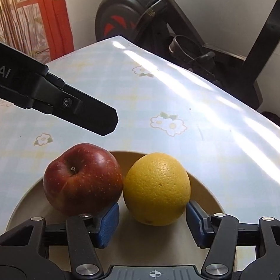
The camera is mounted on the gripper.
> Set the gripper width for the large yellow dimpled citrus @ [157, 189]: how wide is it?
49 millimeters.
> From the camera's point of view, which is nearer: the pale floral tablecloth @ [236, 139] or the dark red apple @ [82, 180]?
The dark red apple.
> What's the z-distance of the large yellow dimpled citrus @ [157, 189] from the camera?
139 millimeters.
